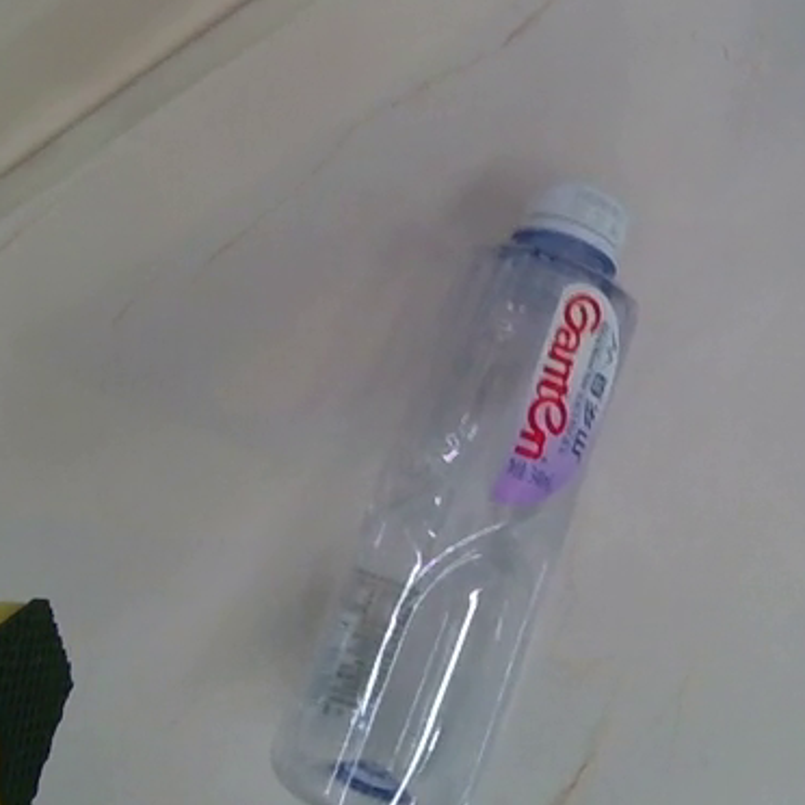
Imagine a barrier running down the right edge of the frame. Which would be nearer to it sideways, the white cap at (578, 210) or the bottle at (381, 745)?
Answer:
the white cap
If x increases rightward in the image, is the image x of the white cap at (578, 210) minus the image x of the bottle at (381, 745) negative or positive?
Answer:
positive
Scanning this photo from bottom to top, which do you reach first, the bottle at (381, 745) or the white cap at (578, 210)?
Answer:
the bottle
